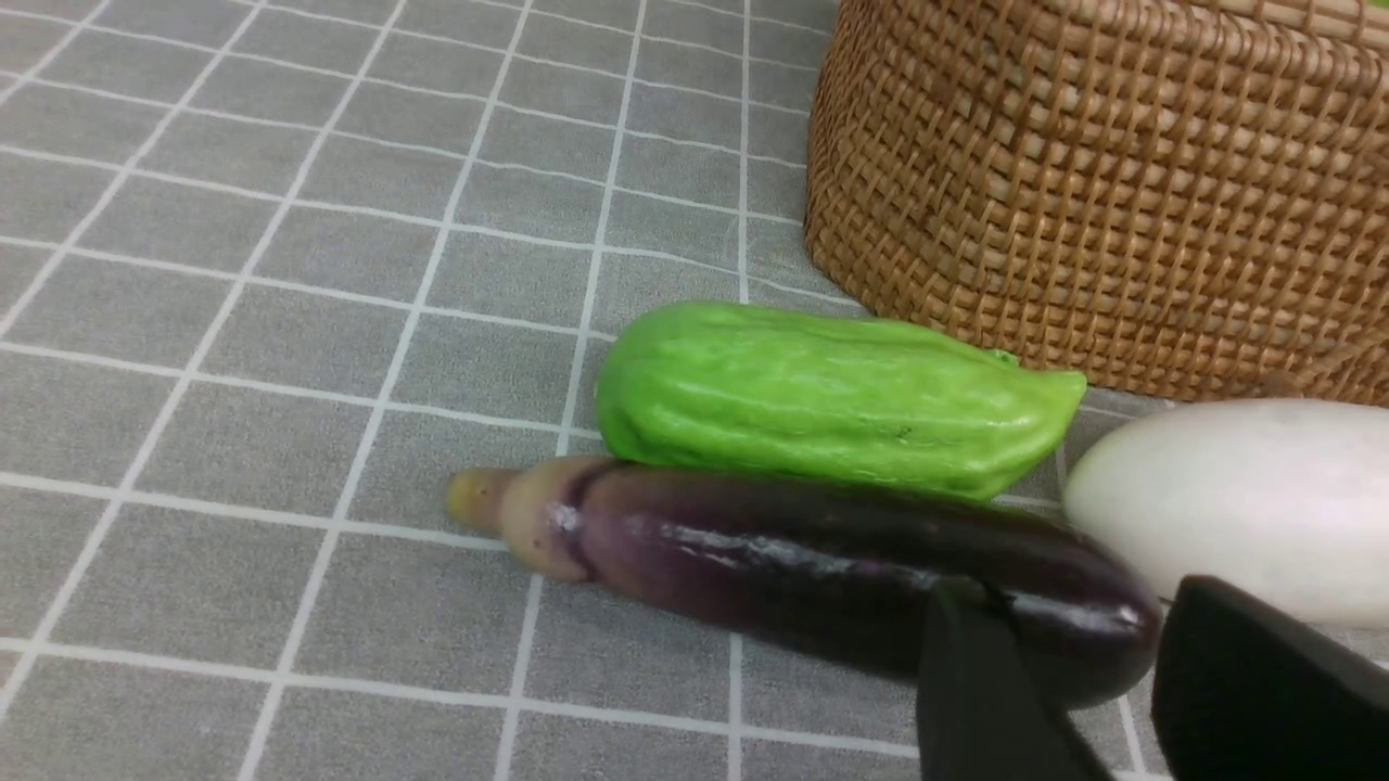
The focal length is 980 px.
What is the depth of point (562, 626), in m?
0.233
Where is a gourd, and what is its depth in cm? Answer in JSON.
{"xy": [825, 395], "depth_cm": 24.2}
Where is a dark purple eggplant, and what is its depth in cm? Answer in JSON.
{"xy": [780, 565], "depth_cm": 20.6}
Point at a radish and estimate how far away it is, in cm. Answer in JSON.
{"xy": [1237, 500], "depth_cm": 24.3}
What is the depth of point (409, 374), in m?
0.280
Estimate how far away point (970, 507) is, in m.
0.219
